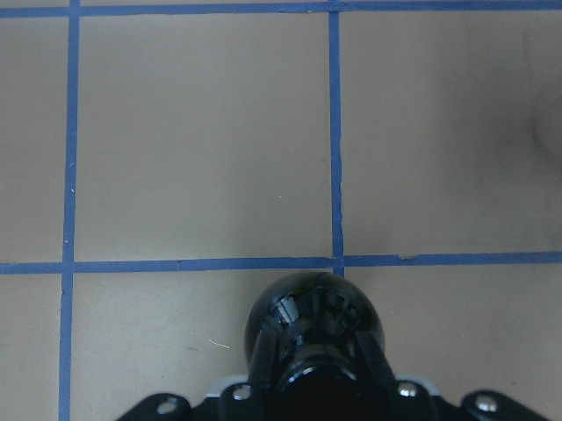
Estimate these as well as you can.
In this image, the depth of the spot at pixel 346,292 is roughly 21 cm.
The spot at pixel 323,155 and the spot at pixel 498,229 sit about 17 cm from each other.
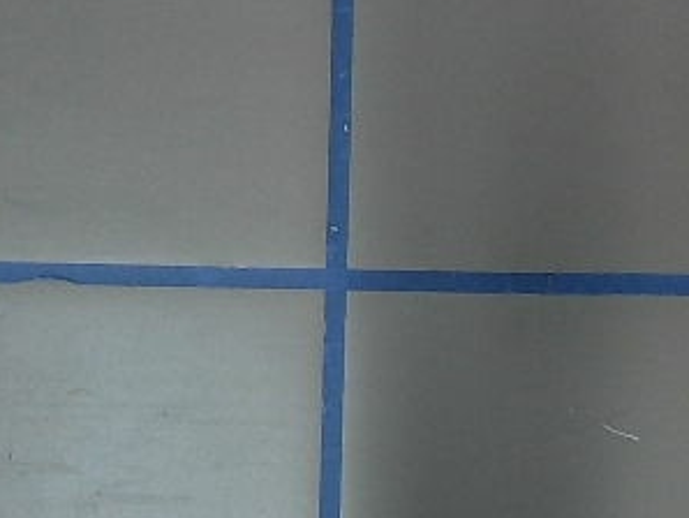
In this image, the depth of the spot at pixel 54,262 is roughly 50 cm.
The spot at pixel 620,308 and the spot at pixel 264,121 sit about 19 cm from each other.
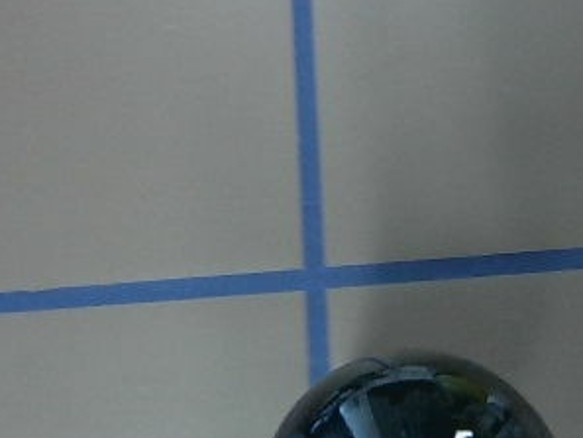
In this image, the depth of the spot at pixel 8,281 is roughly 43 cm.
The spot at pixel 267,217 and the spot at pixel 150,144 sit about 7 cm from each other.
